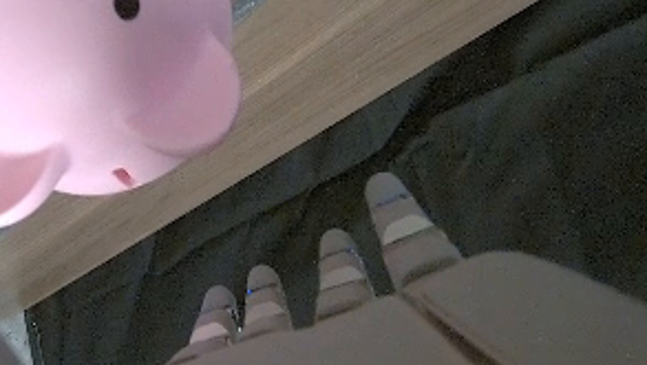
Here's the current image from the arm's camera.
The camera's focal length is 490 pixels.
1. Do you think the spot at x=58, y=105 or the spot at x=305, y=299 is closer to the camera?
spot at x=58, y=105
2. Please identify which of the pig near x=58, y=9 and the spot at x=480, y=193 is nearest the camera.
pig near x=58, y=9
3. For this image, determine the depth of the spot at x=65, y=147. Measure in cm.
13.5
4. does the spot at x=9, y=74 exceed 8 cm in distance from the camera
yes
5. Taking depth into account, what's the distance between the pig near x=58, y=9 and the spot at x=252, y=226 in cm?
52.5
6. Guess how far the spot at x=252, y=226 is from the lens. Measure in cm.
63.7
